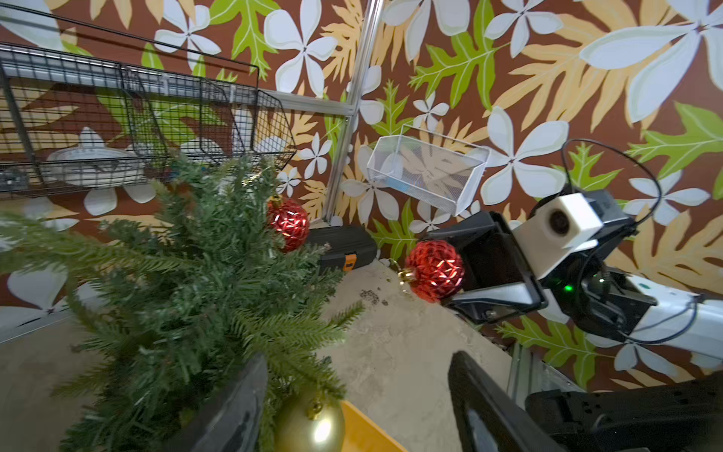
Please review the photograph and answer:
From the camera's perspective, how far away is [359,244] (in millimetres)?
771

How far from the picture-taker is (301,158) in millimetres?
784

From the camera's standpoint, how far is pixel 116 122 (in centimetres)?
41.3

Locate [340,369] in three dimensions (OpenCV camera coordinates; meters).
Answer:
(-0.040, 0.275, 0.510)

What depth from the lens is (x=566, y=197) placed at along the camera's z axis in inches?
7.71

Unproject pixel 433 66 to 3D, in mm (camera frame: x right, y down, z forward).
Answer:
(194, -391, 671)

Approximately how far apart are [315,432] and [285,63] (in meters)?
0.66

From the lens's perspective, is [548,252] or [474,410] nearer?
[474,410]

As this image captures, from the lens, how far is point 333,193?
0.97m

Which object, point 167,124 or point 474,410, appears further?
point 167,124

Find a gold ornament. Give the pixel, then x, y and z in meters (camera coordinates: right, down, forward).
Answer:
[311, 424], at (-0.035, 0.137, 0.184)

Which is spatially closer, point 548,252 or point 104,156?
point 548,252

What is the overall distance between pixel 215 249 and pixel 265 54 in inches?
20.19

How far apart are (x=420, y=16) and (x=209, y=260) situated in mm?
765

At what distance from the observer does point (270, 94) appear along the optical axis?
1.892ft

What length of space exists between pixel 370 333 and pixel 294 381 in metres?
0.44

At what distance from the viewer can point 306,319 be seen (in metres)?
0.22

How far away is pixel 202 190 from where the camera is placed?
0.19 m
